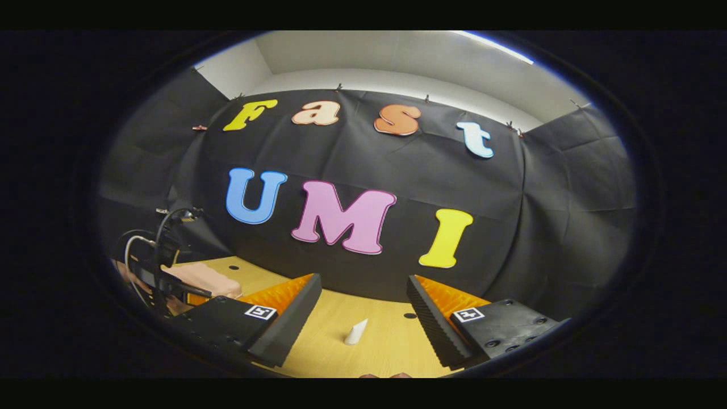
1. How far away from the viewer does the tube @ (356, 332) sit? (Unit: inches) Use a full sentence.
The range from the camera to the tube @ (356, 332) is 14.3 inches.
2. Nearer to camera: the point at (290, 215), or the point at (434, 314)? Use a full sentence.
Out of the point at (290, 215) and the point at (434, 314), closest to the camera is the point at (434, 314).
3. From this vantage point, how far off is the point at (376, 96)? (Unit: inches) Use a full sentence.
Along the camera's viewing axis, the point at (376, 96) is 26.6 inches out.
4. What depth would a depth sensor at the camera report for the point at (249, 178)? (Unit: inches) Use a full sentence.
From where the picture was taken, the point at (249, 178) is about 26.3 inches away.
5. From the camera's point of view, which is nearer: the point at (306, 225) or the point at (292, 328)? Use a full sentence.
Out of the point at (306, 225) and the point at (292, 328), closest to the camera is the point at (292, 328).
